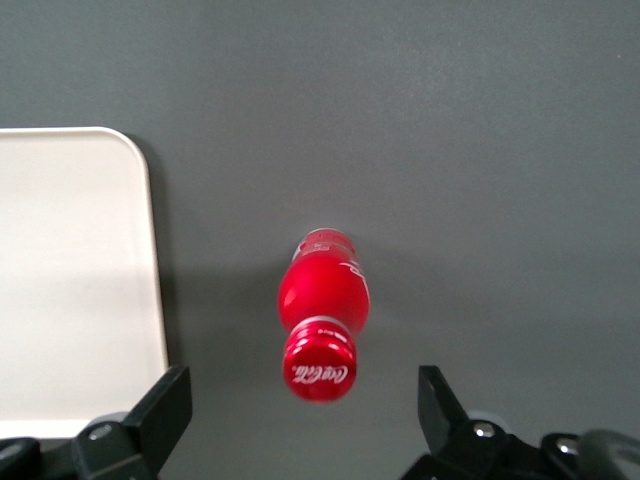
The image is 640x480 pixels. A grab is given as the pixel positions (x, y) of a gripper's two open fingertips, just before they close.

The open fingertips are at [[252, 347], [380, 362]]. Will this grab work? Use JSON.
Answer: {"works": true}

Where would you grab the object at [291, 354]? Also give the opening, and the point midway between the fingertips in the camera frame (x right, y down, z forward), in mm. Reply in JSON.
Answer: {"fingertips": [[263, 317], [379, 319]], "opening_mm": 52, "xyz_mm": [-1, 35, 171]}

